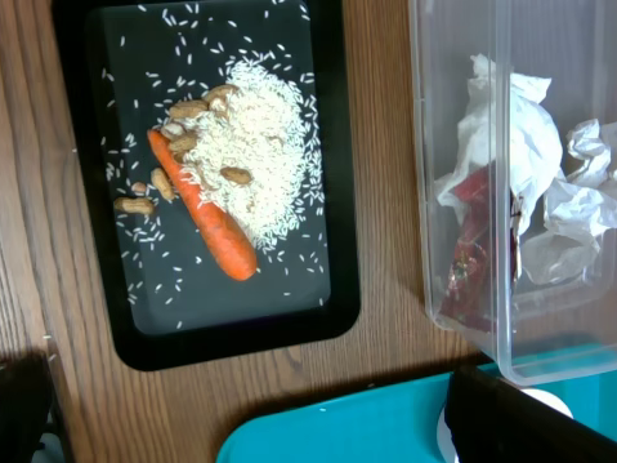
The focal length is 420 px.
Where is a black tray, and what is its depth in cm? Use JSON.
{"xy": [227, 317], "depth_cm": 34.6}
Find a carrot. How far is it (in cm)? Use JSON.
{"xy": [229, 246], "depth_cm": 31.2}
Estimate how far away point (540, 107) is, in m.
0.32
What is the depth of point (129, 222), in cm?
31.6
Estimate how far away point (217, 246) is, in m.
0.31
